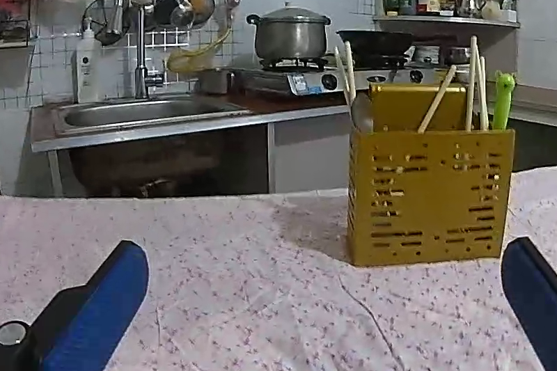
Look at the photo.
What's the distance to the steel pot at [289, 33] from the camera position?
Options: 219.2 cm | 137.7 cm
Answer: 137.7 cm
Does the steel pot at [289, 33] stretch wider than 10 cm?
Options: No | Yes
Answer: Yes
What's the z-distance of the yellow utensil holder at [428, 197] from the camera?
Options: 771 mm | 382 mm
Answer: 382 mm
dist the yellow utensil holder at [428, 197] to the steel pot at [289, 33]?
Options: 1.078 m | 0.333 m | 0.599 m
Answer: 1.078 m
